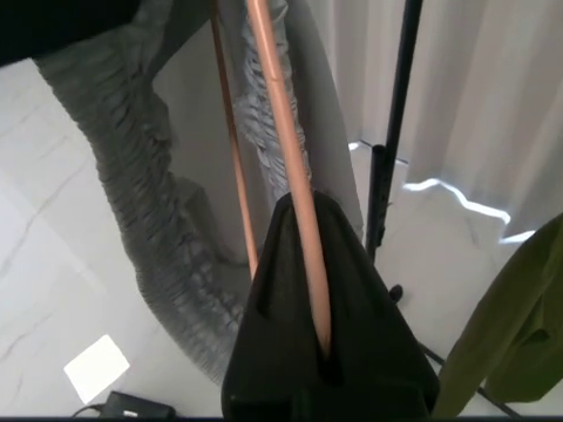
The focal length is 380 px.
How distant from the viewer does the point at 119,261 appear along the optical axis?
146.7cm

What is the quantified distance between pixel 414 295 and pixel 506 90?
696 mm

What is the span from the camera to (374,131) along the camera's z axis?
1.64 meters

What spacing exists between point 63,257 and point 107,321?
0.39 metres

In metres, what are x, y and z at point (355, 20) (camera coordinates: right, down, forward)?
(0.261, -0.672, 1.326)

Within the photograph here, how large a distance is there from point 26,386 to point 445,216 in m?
1.57

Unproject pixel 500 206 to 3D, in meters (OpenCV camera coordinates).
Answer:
(0.814, -0.016, 1.418)

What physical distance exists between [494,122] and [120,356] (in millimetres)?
1434

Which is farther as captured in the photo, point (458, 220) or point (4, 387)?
point (458, 220)

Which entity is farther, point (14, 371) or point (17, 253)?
point (17, 253)

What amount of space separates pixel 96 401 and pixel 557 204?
61.49 inches

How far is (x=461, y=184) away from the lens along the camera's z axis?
4.912ft

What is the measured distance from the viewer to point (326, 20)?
1375mm

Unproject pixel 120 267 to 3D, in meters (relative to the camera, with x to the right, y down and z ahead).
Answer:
(-0.627, 0.220, 1.444)

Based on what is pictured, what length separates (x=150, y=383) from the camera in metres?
1.15

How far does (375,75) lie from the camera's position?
1432mm

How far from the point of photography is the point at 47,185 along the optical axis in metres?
1.79

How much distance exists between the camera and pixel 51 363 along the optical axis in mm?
1201

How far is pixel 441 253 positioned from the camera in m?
1.37

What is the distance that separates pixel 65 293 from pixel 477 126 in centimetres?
159.1

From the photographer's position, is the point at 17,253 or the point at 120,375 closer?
the point at 120,375
